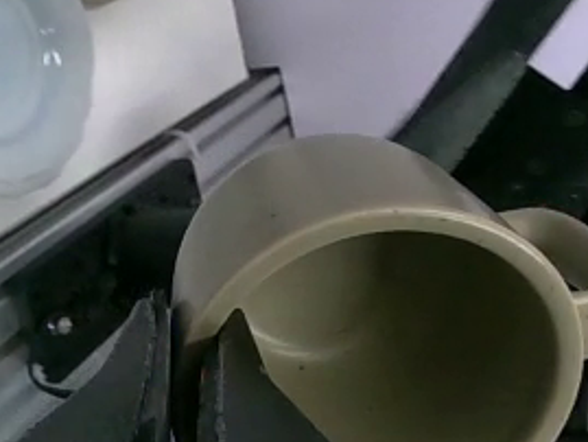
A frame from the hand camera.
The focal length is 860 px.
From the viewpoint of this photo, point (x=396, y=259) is 174 millimeters away.
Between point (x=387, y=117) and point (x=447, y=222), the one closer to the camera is point (x=447, y=222).
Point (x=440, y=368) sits 167 millimeters from the camera.
